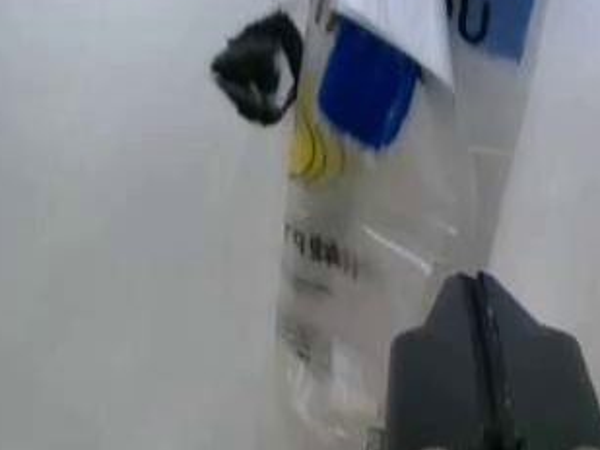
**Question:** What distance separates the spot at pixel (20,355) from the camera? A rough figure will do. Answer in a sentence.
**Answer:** The depth at the spot at pixel (20,355) is 21 inches.

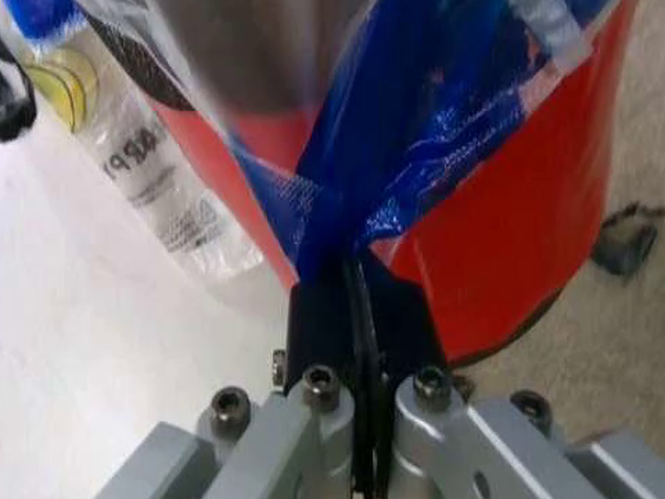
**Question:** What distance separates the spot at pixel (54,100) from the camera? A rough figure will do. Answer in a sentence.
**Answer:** The depth at the spot at pixel (54,100) is 13 inches.

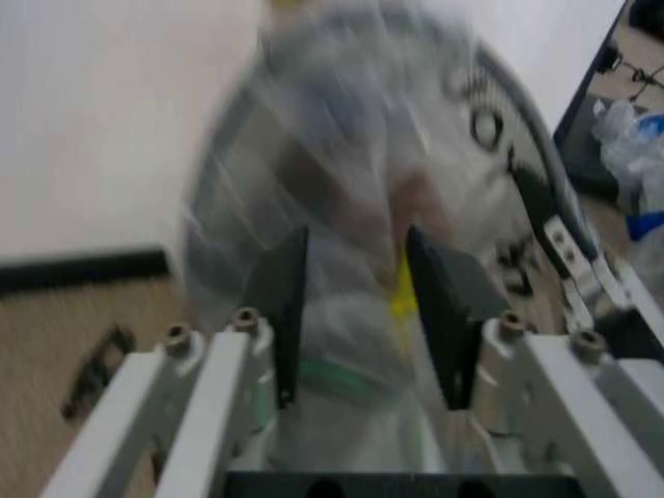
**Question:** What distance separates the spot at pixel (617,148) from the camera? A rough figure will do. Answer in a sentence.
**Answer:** The depth at the spot at pixel (617,148) is 35 inches.

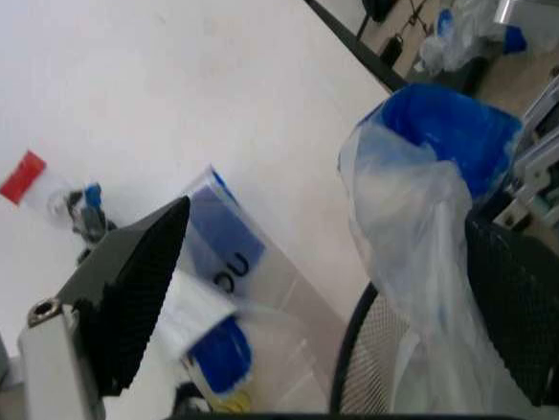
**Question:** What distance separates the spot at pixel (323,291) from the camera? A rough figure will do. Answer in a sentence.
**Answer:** The depth at the spot at pixel (323,291) is 20 inches.

